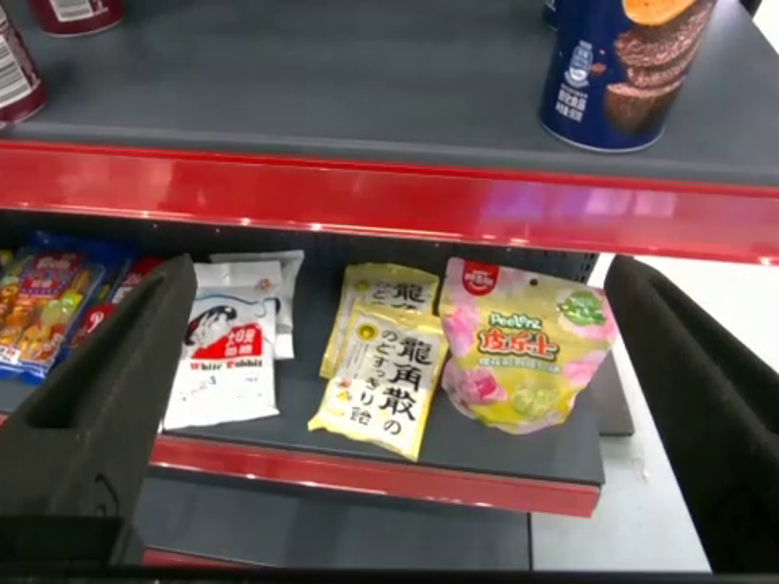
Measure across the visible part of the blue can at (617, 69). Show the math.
True size ≈ 6.1 cm
Endpoints: (552, 60), (683, 79)
Size in the image = sqrt((683 - 552)^2 + (79 - 60)^2) = 132 px
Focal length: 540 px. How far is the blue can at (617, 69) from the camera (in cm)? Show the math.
Depth = focal length * true size / size in the image = 540 * 6.1 / 132 = 25.0 cm
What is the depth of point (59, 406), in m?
0.08
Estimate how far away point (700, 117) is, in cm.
29.2
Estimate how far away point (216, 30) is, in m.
0.40
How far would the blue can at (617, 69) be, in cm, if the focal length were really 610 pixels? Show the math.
Depth = focal length * true size / size in the image = 610 * 6.1 / 132 = 28.2 cm
